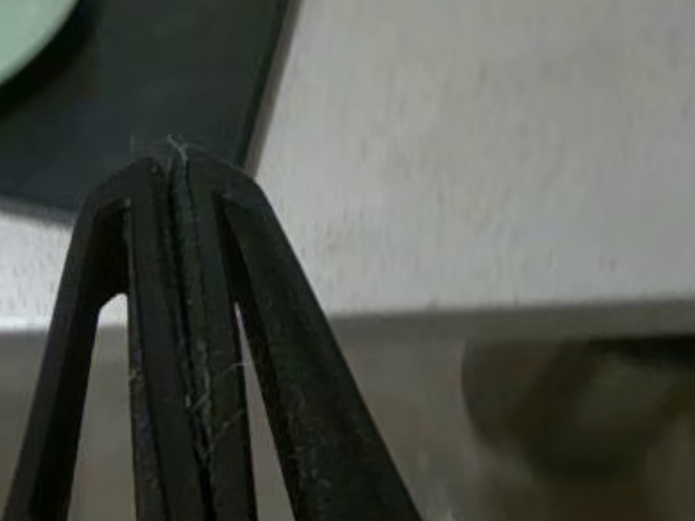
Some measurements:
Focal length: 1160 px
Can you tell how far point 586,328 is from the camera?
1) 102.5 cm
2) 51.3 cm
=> 2
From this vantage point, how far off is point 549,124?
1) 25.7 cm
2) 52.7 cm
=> 2
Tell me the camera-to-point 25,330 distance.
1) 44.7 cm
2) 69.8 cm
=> 1
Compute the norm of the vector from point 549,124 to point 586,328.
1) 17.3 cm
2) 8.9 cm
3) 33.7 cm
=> 2
